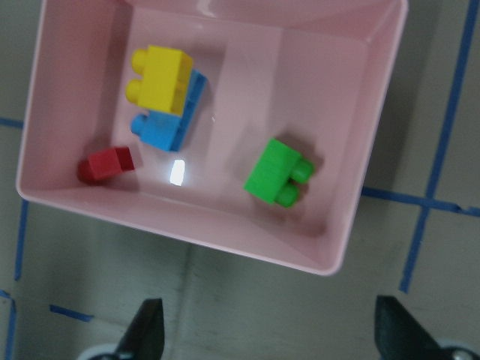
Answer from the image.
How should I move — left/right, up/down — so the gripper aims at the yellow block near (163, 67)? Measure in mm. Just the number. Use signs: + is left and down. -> +89, -147
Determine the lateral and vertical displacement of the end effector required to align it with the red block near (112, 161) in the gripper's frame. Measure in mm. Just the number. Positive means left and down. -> +162, -52
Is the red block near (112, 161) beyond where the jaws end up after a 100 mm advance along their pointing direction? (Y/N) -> Y.
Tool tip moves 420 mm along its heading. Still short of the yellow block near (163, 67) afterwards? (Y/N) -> N.
